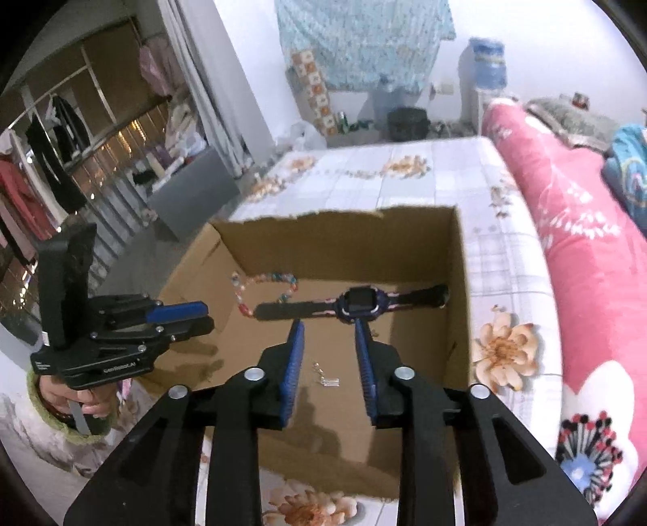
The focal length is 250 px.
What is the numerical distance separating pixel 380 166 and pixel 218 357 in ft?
1.47

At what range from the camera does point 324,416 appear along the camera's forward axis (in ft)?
0.67

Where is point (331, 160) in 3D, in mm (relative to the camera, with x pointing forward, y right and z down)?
(547, 1, -250)

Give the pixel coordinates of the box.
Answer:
(459, 283)

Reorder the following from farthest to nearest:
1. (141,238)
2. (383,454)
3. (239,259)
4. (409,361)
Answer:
1. (141,238)
2. (239,259)
3. (409,361)
4. (383,454)

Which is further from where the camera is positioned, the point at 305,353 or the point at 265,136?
the point at 265,136

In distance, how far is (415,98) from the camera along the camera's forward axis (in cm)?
150.3

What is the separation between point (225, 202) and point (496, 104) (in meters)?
1.64

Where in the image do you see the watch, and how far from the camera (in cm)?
[352, 305], 26.1 cm

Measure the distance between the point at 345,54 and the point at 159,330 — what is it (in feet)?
6.83

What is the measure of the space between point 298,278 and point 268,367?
0.819 feet

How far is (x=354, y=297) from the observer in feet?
0.87

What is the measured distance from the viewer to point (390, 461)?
0.16 meters

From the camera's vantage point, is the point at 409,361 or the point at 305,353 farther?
the point at 305,353

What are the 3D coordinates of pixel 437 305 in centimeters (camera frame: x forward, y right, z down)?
(24.1, 11.1, 4.1)

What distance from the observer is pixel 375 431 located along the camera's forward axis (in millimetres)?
184

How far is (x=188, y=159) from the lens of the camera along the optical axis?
131.3 cm

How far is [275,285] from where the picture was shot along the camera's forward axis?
13.05 inches

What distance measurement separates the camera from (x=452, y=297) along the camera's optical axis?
20.6cm

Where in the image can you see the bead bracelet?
(265, 289)
